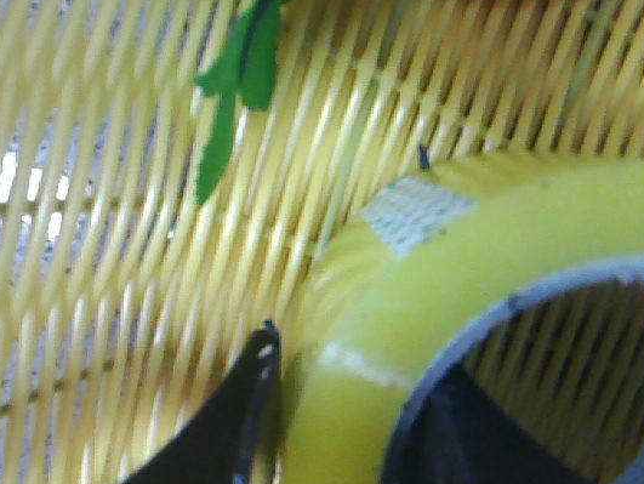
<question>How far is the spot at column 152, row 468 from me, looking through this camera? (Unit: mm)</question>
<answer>74 millimetres</answer>
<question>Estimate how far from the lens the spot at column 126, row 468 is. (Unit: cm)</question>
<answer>15.1 centimetres</answer>
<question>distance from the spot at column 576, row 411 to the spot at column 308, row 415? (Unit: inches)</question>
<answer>3.7 inches</answer>
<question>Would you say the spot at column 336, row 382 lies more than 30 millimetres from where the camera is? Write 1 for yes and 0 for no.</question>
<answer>1</answer>
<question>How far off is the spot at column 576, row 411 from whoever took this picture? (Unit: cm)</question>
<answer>15.1 centimetres</answer>
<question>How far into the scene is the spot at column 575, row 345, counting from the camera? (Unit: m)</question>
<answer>0.150 metres</answer>
